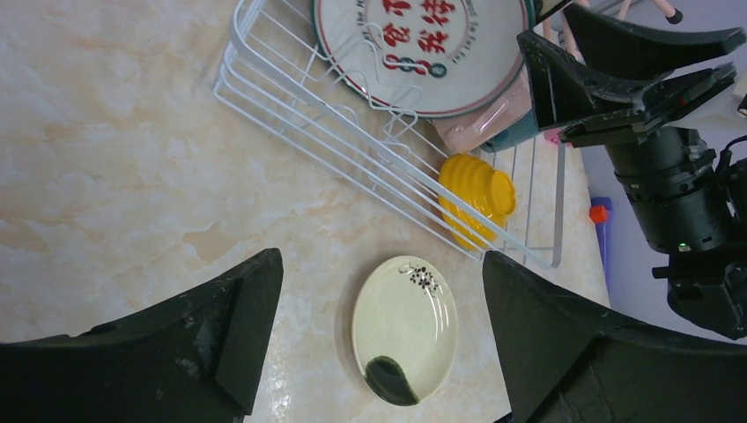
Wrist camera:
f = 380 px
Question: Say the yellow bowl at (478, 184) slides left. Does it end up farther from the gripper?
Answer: no

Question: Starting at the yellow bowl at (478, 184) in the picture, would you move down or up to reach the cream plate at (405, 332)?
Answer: down

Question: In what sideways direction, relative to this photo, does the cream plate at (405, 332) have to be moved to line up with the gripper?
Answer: left

